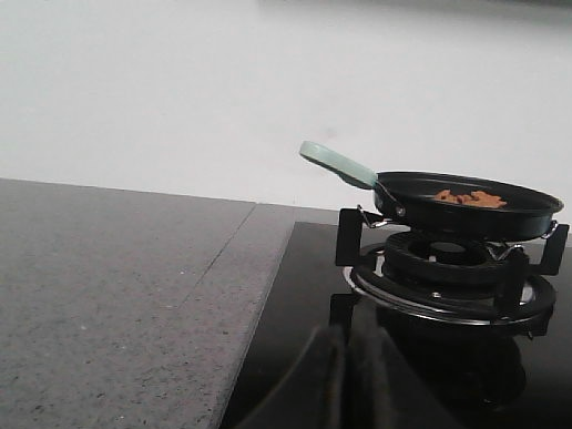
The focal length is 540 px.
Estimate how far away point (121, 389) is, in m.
0.294
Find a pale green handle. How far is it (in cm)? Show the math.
Position in the image: (338, 163)
Opposite edges: (301, 147), (375, 184)
Size in pixels = √((375 - 301)² + (184 - 147)²) = 83 px
True size ≈ 6.2 cm
Depth = focal length · true size / size in pixels = 540 · 6.2 / 83 = 40.3 cm
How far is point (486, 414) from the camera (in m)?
0.298
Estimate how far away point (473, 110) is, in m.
0.712
